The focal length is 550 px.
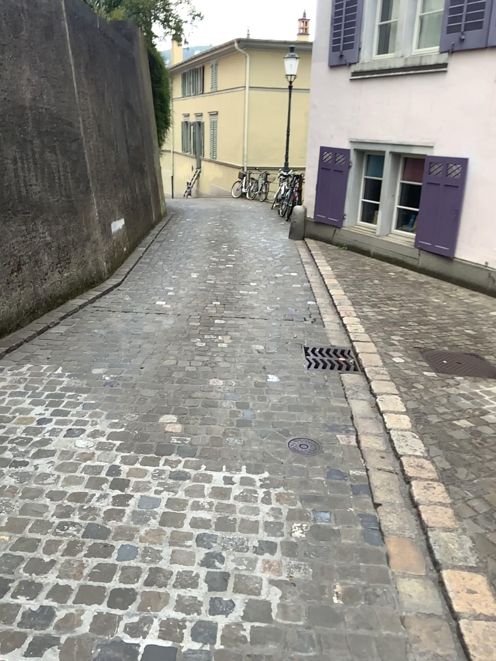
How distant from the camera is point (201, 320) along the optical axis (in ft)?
15.3

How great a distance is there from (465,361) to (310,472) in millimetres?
2085

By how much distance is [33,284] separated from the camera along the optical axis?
4.37 m

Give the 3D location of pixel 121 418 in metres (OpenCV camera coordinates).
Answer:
(-0.68, 0.51, 2.95)

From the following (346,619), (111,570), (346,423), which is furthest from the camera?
(346,423)

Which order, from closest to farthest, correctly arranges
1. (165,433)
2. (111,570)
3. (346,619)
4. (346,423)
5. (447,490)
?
(346,619) → (111,570) → (447,490) → (165,433) → (346,423)

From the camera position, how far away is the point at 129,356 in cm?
382

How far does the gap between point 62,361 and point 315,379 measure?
1.69 m

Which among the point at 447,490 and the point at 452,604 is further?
the point at 447,490

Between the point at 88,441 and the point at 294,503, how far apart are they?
42.2 inches

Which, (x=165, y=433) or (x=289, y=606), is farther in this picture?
(x=165, y=433)

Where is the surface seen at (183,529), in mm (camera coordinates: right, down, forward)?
(-247, 801, 2127)

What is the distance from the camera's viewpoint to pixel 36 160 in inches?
171

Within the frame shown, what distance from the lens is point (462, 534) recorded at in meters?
2.13

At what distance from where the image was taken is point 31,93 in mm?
4266

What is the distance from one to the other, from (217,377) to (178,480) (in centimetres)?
118

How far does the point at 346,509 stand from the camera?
2.30 metres

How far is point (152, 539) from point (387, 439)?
1360 mm

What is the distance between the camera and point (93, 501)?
226 cm

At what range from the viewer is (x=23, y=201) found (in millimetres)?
4219

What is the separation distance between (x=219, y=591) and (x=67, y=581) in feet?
1.68

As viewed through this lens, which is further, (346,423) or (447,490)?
(346,423)

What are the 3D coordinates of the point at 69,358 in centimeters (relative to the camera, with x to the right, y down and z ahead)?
(-121, 24, 372)
